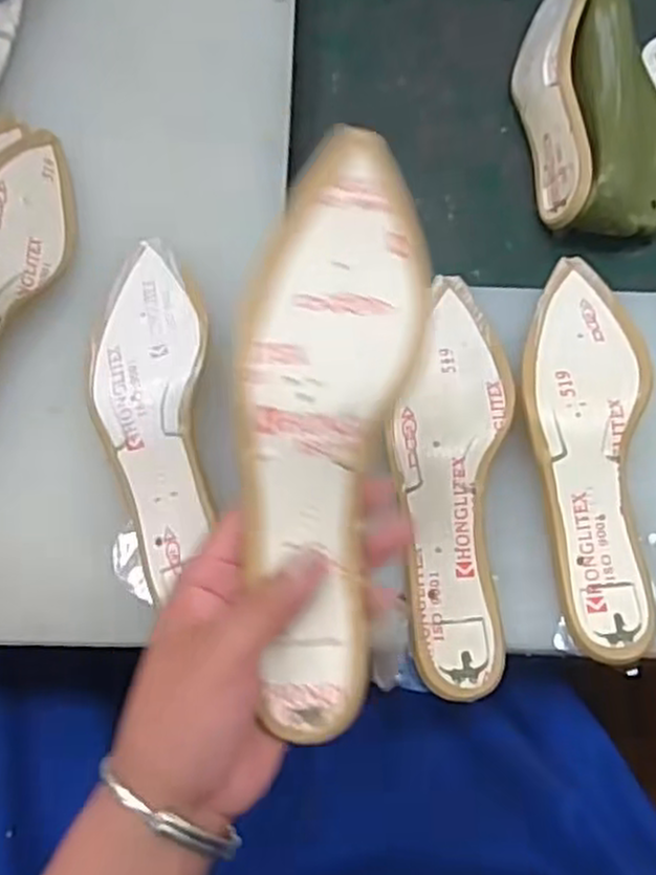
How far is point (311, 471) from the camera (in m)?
0.323
